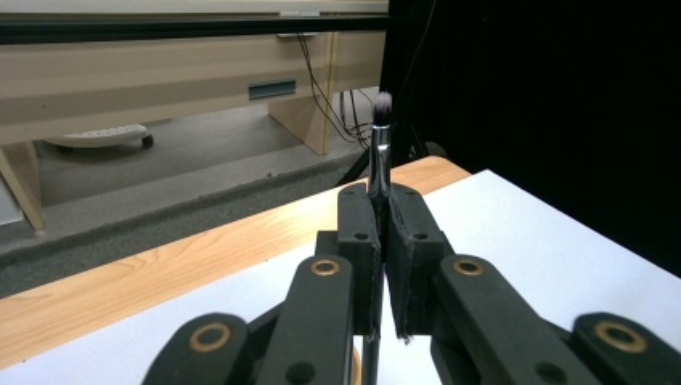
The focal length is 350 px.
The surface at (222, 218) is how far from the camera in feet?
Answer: 4.4
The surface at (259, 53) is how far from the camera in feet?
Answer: 4.4
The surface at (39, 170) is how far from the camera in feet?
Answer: 4.8
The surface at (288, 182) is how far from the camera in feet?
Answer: 5.2
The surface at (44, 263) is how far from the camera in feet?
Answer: 3.6
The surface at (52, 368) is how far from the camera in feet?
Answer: 0.9
